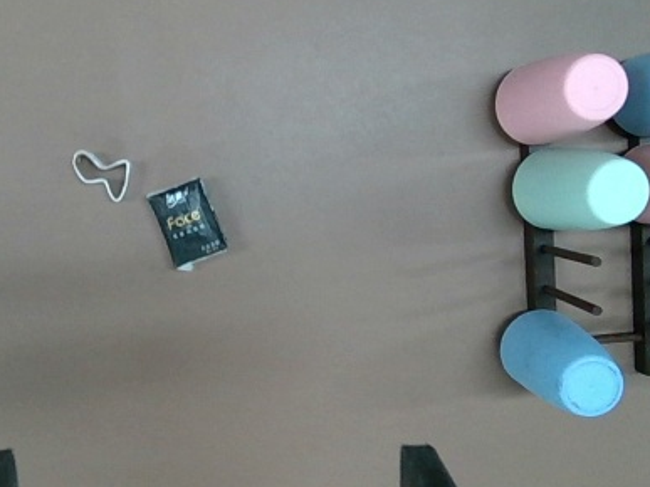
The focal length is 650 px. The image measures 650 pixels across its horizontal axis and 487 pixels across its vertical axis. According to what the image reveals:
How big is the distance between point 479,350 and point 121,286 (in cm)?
36.2

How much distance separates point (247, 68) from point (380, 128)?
0.458ft

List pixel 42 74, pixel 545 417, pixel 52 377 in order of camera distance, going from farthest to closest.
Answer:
pixel 545 417 → pixel 52 377 → pixel 42 74

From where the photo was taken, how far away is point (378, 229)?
2.117 ft

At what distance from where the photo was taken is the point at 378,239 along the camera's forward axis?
647 millimetres

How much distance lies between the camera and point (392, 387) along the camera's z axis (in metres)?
0.668

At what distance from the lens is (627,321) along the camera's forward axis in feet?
2.242

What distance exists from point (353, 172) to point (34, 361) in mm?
367

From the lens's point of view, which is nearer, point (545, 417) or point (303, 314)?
point (303, 314)

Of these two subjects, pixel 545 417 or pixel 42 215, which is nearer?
pixel 42 215

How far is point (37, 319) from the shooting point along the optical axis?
61.8 centimetres

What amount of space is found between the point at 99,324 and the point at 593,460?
521 millimetres

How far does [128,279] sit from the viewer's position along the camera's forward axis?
2.044 ft

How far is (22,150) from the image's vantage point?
23.40 inches

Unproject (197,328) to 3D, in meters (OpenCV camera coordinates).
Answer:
(-0.127, 0.084, 0.637)

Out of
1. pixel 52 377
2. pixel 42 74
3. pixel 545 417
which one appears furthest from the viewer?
pixel 545 417

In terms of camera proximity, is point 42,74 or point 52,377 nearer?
point 42,74

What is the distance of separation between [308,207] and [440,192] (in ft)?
0.427

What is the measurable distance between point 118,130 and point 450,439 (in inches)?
17.84

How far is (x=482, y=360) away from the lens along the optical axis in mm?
676

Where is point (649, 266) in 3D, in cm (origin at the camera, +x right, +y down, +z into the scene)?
(31.1, 2.1, 66.4)

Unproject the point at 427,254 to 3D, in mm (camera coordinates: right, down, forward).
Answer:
(99, 10, 654)

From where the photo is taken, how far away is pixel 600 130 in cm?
65.5
